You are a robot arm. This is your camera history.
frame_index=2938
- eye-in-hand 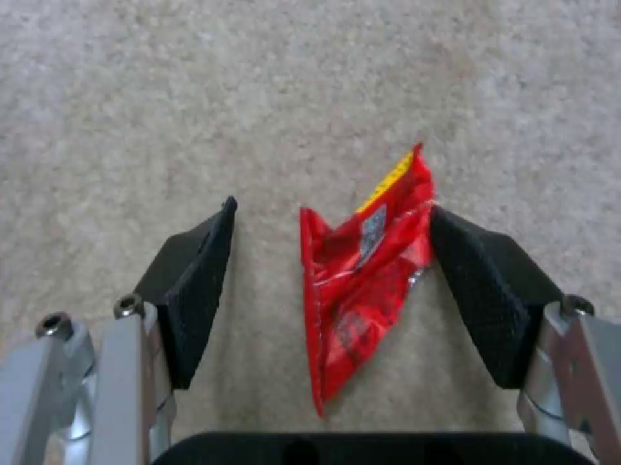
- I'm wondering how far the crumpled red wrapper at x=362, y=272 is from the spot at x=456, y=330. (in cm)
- 4.3 cm
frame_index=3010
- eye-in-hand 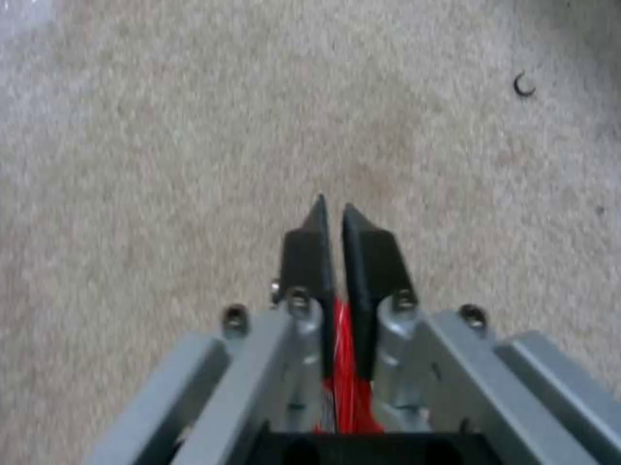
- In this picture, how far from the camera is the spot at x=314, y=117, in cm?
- 21.0 cm
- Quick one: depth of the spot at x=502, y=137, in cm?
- 21.9 cm
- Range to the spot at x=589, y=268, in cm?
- 19.1 cm
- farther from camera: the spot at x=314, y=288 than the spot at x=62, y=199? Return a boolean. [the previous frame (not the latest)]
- false
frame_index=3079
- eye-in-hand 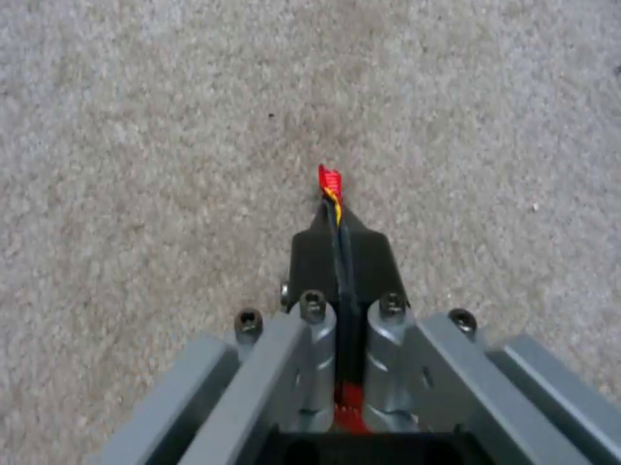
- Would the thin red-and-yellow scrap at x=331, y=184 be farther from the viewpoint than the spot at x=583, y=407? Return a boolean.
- true
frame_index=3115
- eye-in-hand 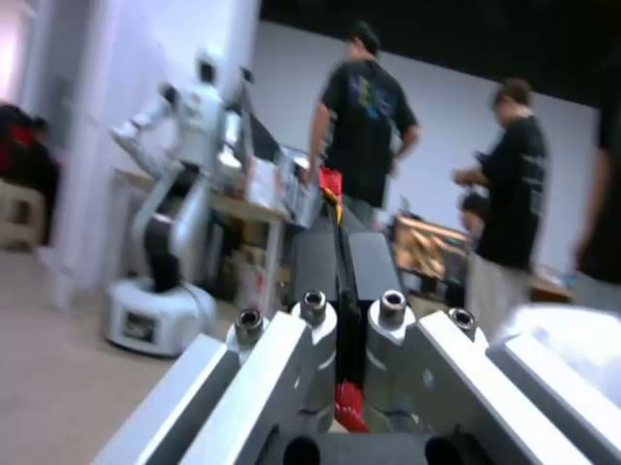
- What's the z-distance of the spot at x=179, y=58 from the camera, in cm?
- 268.5 cm
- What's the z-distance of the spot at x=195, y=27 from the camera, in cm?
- 269.8 cm
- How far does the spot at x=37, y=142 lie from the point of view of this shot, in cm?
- 302.9 cm
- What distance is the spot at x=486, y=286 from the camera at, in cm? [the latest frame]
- 171.1 cm
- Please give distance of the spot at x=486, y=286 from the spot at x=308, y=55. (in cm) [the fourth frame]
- 345.5 cm
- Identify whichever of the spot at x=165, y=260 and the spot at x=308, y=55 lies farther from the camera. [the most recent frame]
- the spot at x=308, y=55
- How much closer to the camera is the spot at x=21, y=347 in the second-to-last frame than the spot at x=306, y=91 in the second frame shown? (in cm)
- 10.8 cm
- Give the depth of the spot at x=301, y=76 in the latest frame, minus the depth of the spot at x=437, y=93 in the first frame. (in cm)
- 415.8 cm
